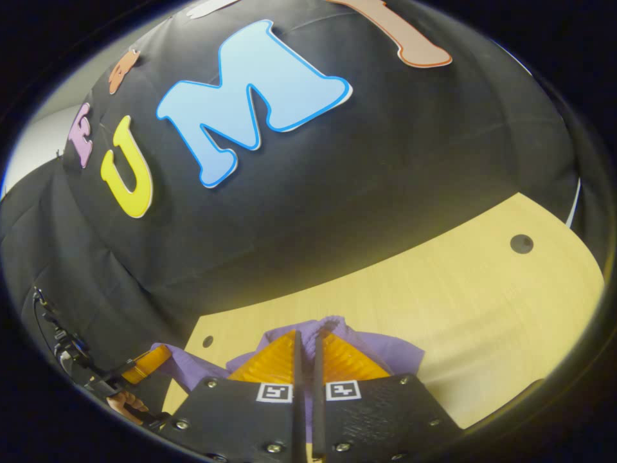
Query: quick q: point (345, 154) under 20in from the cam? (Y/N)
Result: Y.
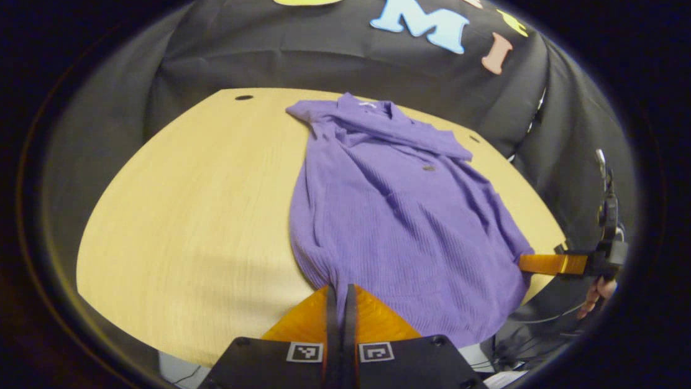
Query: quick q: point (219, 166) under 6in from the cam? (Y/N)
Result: N.
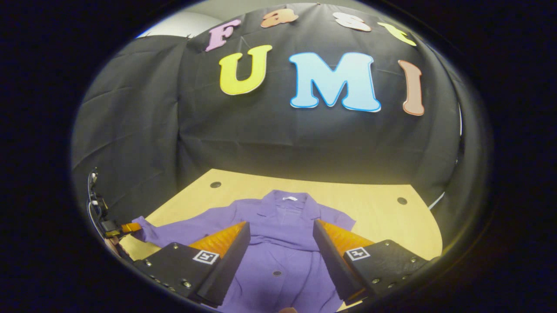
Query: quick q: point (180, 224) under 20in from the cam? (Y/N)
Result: Y.
